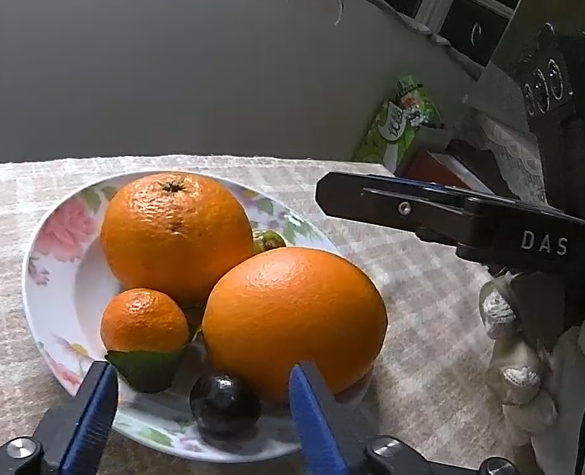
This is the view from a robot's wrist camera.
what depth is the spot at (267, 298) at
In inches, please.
5.7 in
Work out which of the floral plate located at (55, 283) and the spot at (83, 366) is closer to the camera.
The spot at (83, 366)
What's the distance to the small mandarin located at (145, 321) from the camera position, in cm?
14.3 cm
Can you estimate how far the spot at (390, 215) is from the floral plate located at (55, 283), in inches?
5.6 in
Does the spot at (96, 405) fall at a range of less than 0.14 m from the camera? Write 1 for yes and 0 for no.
1
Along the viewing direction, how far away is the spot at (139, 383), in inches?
5.6 in
